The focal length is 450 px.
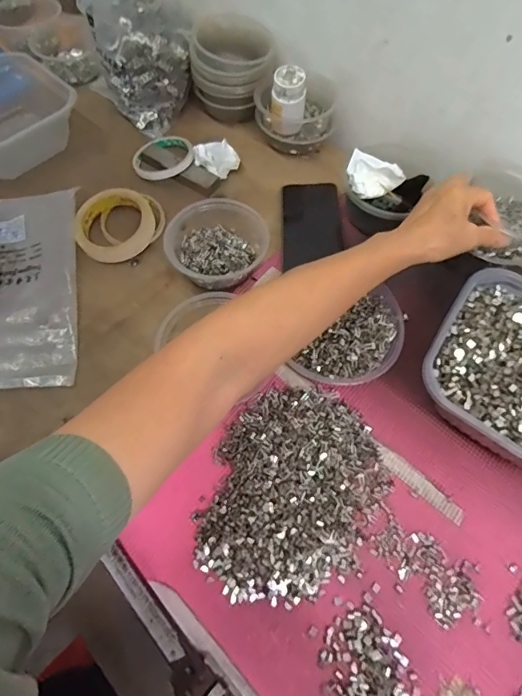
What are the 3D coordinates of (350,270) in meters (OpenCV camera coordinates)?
(0.075, -0.067, 0.377)

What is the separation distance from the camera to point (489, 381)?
16.25 inches

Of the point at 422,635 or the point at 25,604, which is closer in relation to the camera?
the point at 25,604

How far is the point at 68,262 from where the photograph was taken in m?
0.52

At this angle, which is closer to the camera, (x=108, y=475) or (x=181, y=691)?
(x=108, y=475)

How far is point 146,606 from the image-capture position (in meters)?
0.40

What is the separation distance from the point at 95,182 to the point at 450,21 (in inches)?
18.78

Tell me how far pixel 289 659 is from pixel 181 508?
0.14 m

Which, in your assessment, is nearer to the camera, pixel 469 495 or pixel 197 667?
pixel 197 667

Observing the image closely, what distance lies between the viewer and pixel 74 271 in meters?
0.53

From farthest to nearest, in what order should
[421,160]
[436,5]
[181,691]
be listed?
[421,160] > [436,5] > [181,691]

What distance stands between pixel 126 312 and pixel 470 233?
37.3 cm

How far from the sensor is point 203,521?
428 millimetres

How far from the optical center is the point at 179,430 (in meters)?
0.29

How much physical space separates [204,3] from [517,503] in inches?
27.66

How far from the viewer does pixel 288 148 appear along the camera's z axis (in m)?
0.61

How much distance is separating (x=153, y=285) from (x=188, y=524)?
263 millimetres

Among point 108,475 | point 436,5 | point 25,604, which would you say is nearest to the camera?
point 25,604

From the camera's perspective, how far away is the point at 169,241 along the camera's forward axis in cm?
50.2

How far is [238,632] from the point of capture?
402 millimetres

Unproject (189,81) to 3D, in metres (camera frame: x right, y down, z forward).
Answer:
(-0.106, -0.394, 0.616)

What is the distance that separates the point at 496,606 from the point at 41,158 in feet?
2.34

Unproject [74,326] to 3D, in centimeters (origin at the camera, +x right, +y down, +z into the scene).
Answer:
(-21.2, -2.7, 50.5)
